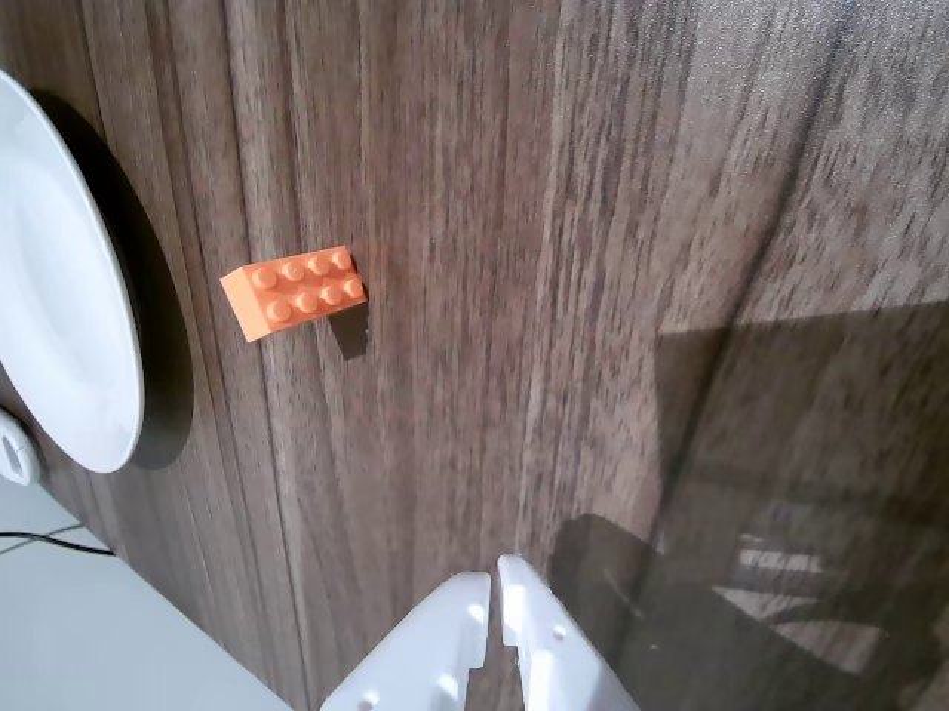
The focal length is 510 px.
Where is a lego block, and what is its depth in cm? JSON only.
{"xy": [294, 291], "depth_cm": 12.5}
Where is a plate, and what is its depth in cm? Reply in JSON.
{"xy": [60, 296], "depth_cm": 26.3}
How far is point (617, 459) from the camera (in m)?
0.117
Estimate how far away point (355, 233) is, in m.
0.141
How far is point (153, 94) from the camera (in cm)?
17.4
